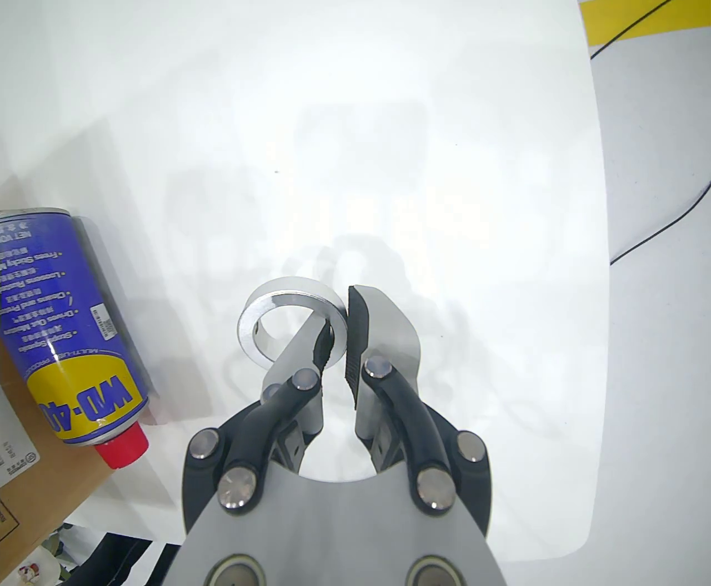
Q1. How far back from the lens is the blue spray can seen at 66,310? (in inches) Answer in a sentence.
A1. From where the picture was taken, the blue spray can seen at 66,310 is about 6.6 in away.

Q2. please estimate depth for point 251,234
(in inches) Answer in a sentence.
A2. Point 251,234 appears at a camera distance of 6.7 in.

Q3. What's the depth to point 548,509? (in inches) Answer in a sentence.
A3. The camera is separated from point 548,509 by 7.8 in.

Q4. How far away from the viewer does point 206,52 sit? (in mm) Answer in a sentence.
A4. Point 206,52 has a depth from the camera of 139 mm.

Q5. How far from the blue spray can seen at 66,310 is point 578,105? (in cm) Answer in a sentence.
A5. A string stretched from point 578,105 to the blue spray can seen at 66,310 would measure 32.1 cm.

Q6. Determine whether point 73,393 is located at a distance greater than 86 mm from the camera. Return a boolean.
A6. True

